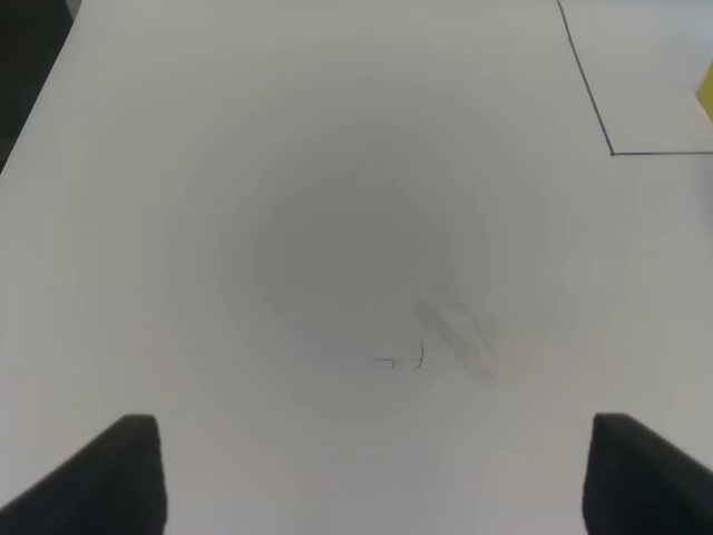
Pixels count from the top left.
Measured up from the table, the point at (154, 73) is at 0.000 meters.
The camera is 0.356 meters above the table.
